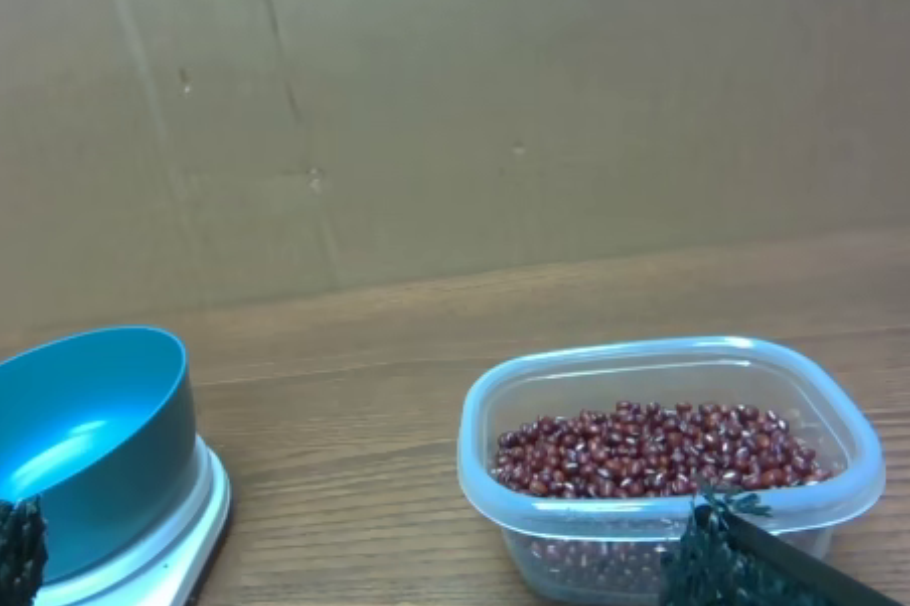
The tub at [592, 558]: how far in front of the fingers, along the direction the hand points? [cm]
12.2 centimetres
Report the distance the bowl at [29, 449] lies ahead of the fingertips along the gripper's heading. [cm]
25.6 centimetres
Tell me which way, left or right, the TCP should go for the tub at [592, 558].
right
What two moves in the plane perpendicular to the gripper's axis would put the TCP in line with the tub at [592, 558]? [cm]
9.0 centimetres right, 13.2 centimetres down
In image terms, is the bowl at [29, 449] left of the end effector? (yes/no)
yes
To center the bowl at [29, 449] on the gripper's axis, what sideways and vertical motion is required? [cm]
21.2 centimetres left, 18.4 centimetres down
